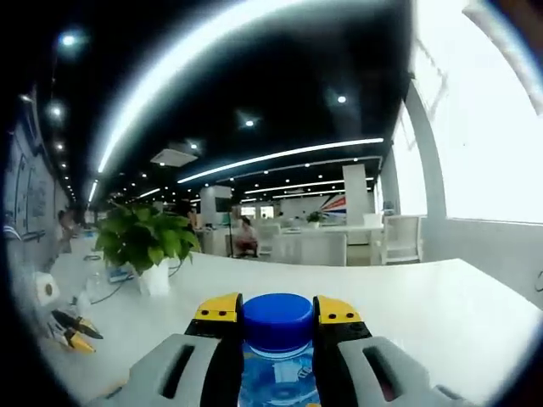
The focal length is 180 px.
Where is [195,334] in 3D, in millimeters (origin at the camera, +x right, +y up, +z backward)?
(-35, -52, -55)

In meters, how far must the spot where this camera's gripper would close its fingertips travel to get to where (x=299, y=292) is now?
0.493

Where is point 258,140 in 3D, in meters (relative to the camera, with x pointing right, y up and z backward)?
(-0.429, 1.422, -3.503)

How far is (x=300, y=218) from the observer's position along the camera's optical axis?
485.5 centimetres

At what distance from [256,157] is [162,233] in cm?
384.6

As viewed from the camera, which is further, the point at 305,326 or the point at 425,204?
the point at 425,204

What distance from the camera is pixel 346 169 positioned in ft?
16.989

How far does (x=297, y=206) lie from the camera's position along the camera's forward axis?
16.160ft

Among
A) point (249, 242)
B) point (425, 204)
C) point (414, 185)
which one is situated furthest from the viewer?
point (249, 242)

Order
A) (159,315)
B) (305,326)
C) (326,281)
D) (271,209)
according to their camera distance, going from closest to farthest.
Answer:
(305,326) → (159,315) → (326,281) → (271,209)

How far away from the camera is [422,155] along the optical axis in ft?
6.063

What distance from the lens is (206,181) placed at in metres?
5.065

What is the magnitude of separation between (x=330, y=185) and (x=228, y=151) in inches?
118.12

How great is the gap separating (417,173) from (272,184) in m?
3.733

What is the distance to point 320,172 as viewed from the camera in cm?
518.2

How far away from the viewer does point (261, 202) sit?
4.950 meters

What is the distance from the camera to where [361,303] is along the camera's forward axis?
0.425 m

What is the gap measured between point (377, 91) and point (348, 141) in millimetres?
1510

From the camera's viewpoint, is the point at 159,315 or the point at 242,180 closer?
the point at 159,315

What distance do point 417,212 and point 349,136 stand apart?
7.068 ft

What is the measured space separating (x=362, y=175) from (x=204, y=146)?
14.701 ft

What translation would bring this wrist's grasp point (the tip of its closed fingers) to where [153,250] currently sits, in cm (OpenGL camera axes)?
(-35.9, -5.9, -27.0)

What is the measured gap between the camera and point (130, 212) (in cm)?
41.5

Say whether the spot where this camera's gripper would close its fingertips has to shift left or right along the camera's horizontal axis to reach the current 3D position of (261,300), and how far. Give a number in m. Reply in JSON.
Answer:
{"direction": "left", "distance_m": 0.021}

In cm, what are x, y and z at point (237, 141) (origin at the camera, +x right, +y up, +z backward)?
(-86.7, 140.5, -345.4)

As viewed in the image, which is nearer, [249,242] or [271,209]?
[249,242]

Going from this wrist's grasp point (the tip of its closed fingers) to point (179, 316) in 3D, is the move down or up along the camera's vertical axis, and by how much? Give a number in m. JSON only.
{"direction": "down", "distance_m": 0.235}
